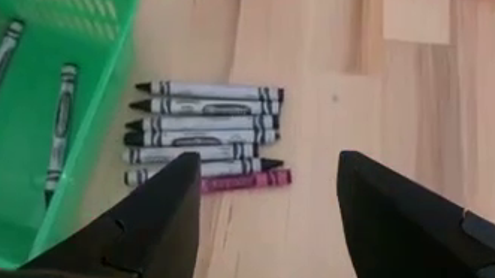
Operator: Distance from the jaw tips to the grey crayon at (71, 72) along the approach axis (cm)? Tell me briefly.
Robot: I'd say 18.9 cm.
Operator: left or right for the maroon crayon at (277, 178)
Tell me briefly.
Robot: Right, as far as I can tell.
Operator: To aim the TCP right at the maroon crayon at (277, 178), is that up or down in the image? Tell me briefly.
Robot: Down in the wrist-cam view.
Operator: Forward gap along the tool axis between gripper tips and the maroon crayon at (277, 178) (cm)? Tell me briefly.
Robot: About 14.4 cm along the axis.
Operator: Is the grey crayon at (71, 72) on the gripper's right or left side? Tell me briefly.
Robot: It's left for the grey crayon at (71, 72).
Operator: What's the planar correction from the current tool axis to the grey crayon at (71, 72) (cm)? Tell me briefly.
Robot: It's 10.8 cm to the left and 4.3 cm down.
